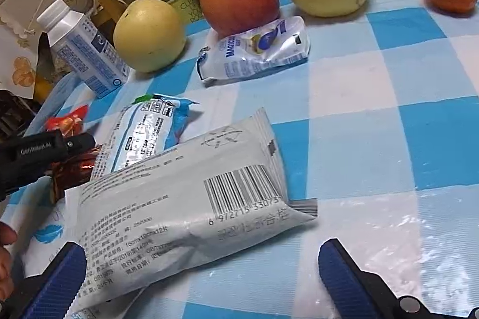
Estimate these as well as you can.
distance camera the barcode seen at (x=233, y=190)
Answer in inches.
5 inches
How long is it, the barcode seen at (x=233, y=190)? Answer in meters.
0.03 meters
